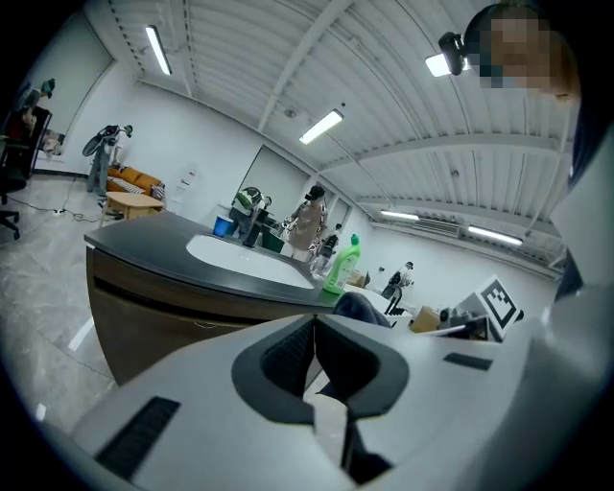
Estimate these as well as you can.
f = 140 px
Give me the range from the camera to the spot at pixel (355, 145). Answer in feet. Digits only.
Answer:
8.0
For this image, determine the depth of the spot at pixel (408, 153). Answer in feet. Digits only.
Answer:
5.7
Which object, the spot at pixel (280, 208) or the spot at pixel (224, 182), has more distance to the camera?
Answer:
spot at pixel (280, 208)
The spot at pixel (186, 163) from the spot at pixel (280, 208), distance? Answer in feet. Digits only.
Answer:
8.3
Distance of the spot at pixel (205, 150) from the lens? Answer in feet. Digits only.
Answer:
8.1
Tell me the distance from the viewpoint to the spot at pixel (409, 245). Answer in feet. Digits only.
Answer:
13.2
